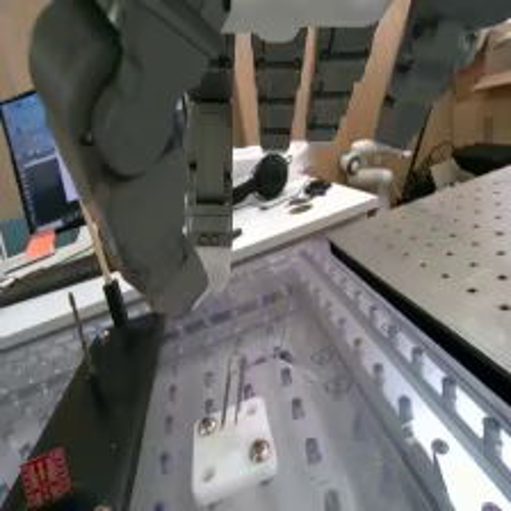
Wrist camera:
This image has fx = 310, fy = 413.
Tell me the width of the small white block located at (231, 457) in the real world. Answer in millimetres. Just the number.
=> 39
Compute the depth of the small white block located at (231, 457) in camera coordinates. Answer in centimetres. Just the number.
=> 14.8
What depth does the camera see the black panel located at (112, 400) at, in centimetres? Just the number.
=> 20.9
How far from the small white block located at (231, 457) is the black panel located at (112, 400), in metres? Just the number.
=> 0.105
